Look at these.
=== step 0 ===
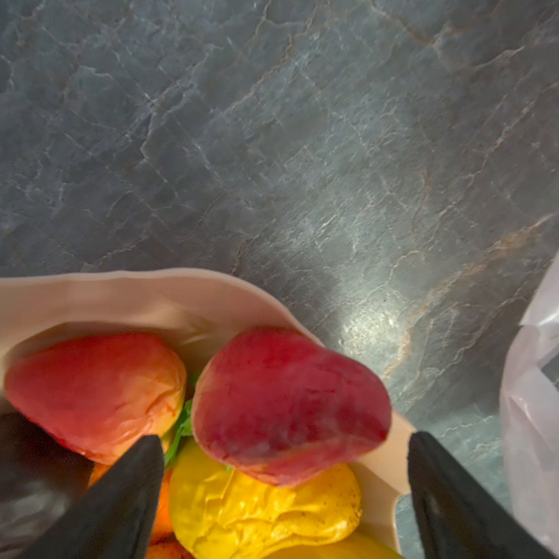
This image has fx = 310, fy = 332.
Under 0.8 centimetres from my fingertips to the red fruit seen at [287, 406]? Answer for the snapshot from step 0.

no

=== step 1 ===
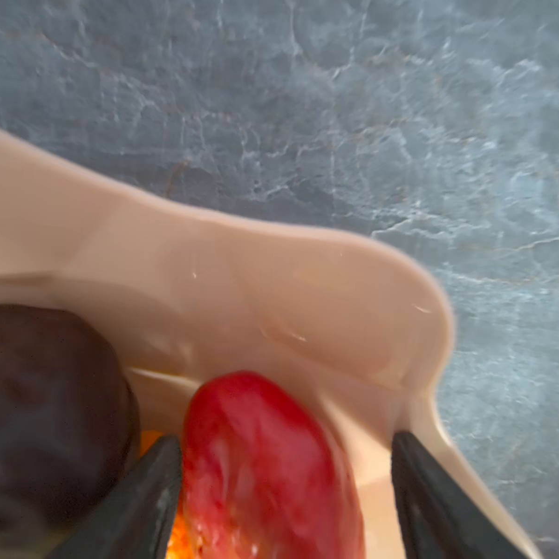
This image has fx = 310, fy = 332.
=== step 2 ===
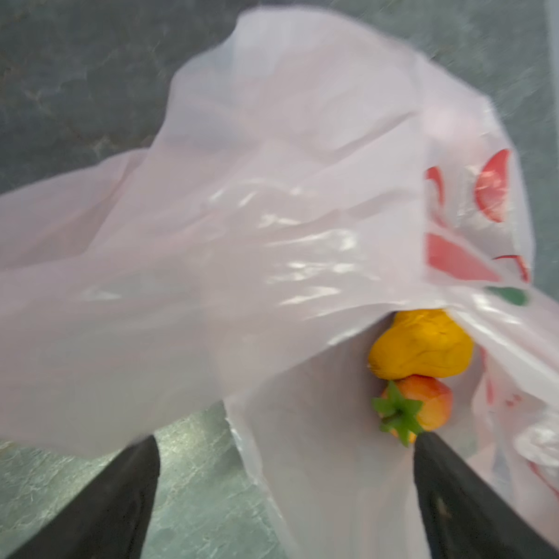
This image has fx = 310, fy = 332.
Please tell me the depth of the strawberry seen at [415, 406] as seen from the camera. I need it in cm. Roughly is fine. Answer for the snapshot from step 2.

25

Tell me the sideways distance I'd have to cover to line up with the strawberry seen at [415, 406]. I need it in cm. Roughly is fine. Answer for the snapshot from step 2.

11 to the right

